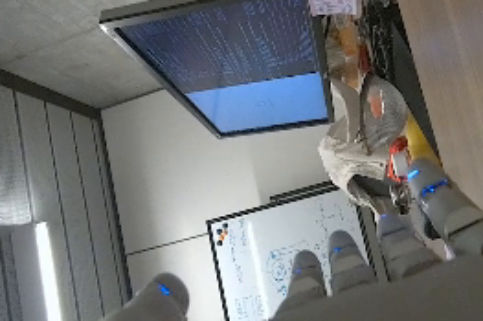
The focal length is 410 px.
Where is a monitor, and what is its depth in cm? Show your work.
Pixel: (224, 43)
Endpoints: (149, 69), (321, 45)
Apparent size = sqrt((321 - 149)^2 + (69 - 45)^2) = 174 px
Real size: about 36.1 cm
Depth = focal length * real size / apparent size = 410 * 36.1 / 174 = 85.1 cm
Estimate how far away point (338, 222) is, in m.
2.02
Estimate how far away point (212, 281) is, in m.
2.39
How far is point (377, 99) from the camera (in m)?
0.70
